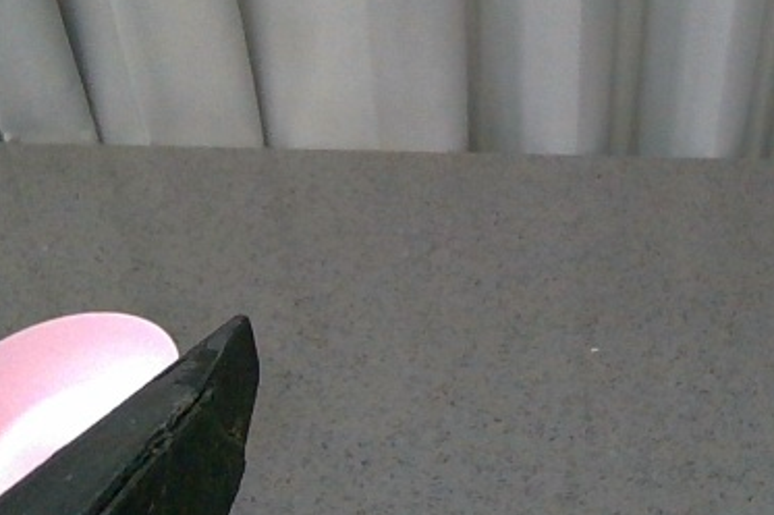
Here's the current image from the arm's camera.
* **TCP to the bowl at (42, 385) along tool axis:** 24.7 centimeters
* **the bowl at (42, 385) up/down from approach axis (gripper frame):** 26.6 centimeters down
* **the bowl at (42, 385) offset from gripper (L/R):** 26.6 centimeters left
